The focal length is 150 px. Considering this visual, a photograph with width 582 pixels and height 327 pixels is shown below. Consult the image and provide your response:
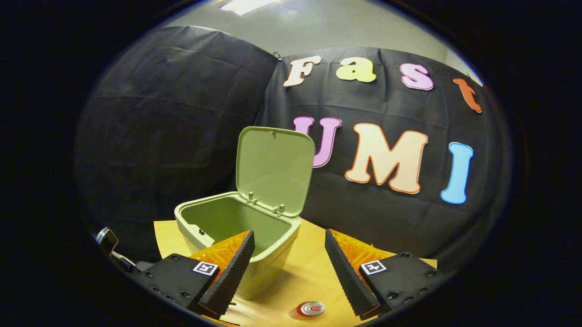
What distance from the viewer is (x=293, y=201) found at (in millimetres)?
326

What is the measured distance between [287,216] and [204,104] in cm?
90.2

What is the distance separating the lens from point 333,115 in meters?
0.747

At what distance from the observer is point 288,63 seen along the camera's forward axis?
994 millimetres

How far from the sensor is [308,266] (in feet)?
1.453

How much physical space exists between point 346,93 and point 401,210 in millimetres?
765

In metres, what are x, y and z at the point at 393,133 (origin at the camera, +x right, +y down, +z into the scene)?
(0.472, -0.184, 0.542)

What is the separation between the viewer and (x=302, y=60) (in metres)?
0.901

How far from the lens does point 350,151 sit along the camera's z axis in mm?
683

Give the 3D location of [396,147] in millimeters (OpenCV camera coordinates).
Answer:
(477, -108, 532)

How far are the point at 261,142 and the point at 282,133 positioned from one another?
0.201ft

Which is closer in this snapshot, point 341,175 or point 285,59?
point 341,175

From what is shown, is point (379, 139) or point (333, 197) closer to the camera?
point (379, 139)

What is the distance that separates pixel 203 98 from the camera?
2.259 feet

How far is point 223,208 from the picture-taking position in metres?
0.353

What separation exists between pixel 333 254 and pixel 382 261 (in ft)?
0.171

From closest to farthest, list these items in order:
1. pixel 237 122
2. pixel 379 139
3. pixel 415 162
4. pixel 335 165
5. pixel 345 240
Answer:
pixel 345 240, pixel 415 162, pixel 379 139, pixel 335 165, pixel 237 122
